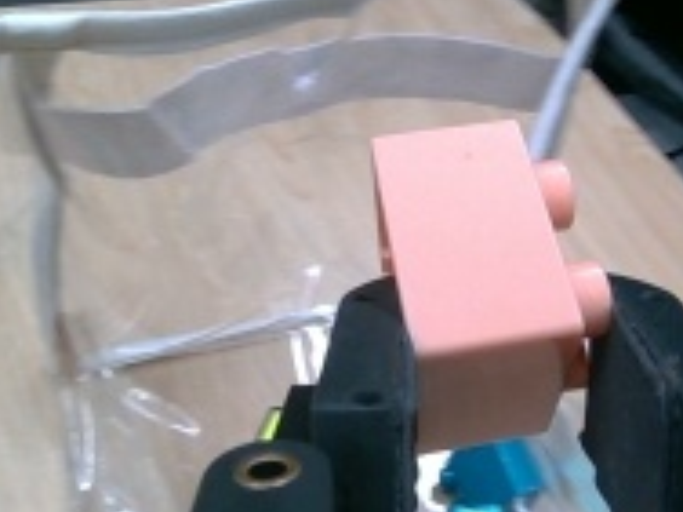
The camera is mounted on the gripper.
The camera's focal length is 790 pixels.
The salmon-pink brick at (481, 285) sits 92 mm from the camera.
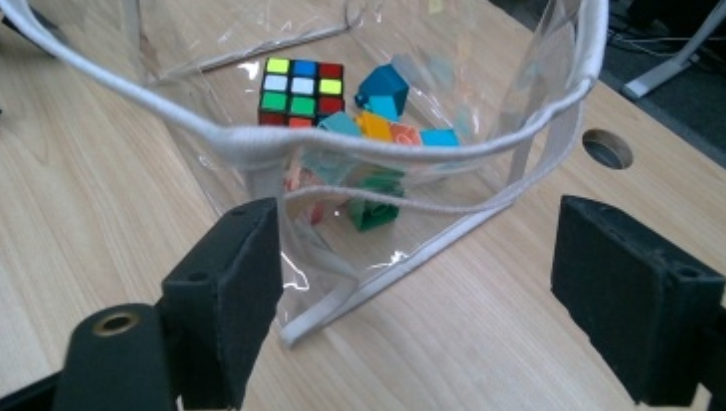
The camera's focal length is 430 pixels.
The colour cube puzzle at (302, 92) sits 291 mm from the camera.
